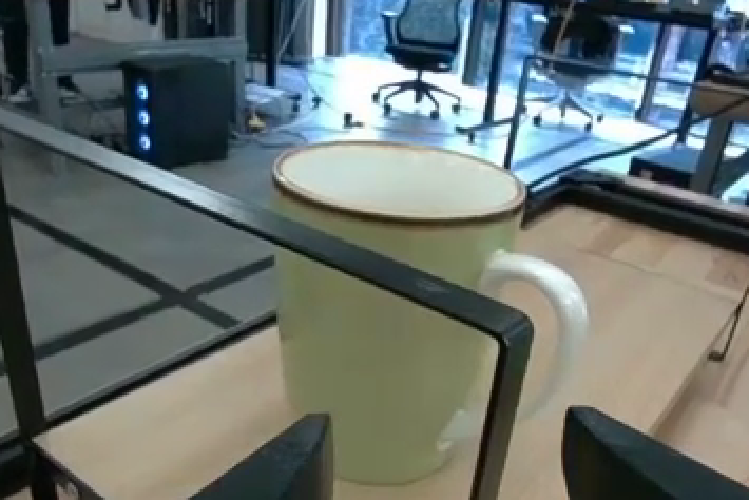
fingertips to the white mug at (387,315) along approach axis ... 12.9 centimeters
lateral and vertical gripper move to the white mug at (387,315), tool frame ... left: 0.9 centimeters, then down: 2.5 centimeters
